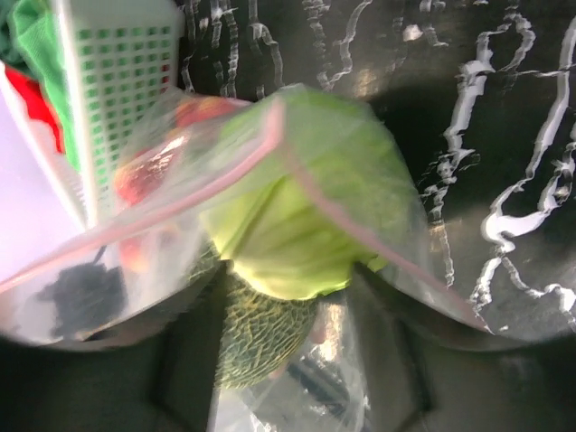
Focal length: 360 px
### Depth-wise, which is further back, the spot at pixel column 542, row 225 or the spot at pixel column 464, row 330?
The spot at pixel column 542, row 225.

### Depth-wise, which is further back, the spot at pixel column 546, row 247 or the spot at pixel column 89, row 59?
The spot at pixel column 89, row 59.

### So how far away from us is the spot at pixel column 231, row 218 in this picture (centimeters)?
Roughly 14.7 centimeters.

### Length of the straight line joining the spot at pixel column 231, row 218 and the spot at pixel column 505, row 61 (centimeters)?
Roughly 13.0 centimeters.

